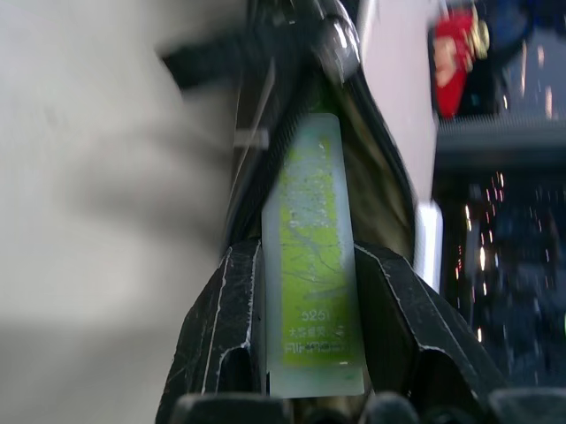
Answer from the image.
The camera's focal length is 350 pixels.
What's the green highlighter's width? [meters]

0.023 m

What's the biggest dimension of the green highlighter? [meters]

0.073 m

